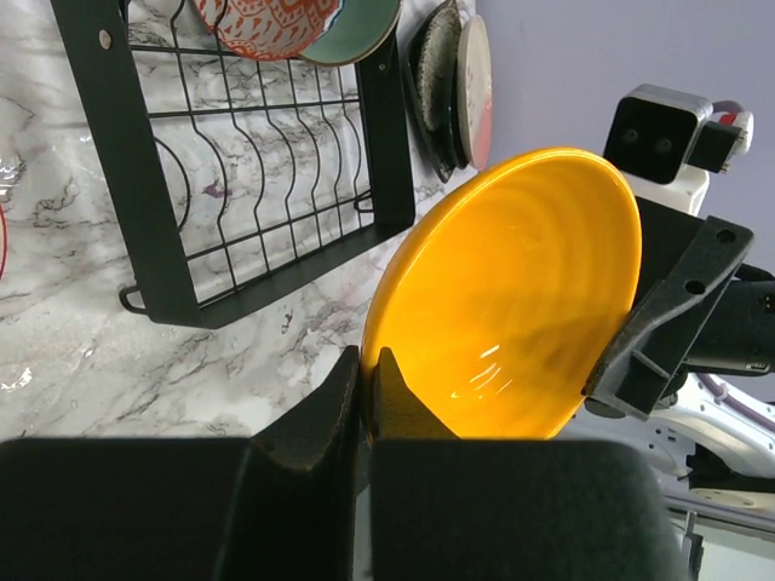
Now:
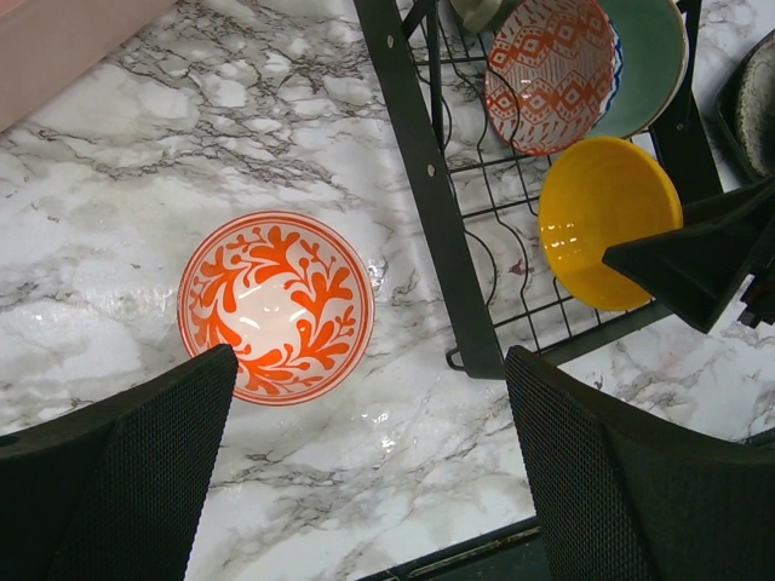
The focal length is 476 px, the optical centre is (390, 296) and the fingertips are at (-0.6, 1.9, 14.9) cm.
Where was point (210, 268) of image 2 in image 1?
out of view
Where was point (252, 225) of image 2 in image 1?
out of view
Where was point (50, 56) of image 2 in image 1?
out of view
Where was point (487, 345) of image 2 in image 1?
[181, 286]
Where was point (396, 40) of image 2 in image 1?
out of view
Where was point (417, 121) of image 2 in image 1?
out of view
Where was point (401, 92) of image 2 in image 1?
out of view
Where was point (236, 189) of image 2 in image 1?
out of view
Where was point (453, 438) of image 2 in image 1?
[128, 394]
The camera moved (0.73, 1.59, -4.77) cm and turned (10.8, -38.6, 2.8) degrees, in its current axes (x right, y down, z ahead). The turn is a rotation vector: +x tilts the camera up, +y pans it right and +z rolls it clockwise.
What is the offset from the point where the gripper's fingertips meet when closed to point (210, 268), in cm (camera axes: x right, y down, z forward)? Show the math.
Same point in image 1: out of view, so can't triangulate
Depth by eye ≈ 28.2 cm
Right of the camera = (x − centre x) × depth / focal length = (210 − 390) × 28.2 / 476 = -10.7 cm
Down from the camera = (y − centre y) × depth / focal length = (268 − 296) × 28.2 / 476 = -1.7 cm
From the fingertips = (right, down, depth) − fingertips = (-10.7, -1.7, 28.2) − (-0.6, 1.9, 14.9) = (-10.1, -3.6, 13.3) cm
Is that point where the fingertips would close? no
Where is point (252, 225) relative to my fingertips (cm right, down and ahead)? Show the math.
Same point in image 1: out of view, so can't triangulate
Depth by eye ≈ 28.2 cm
Right of the camera = (x − centre x) × depth / focal length = (252 − 390) × 28.2 / 476 = -8.2 cm
Down from the camera = (y − centre y) × depth / focal length = (225 − 296) × 28.2 / 476 = -4.2 cm
From the fingertips = (right, down, depth) − fingertips = (-8.2, -4.2, 28.2) − (-0.6, 1.9, 14.9) = (-7.6, -6.1, 13.3) cm
Is that point where the fingertips would close? no
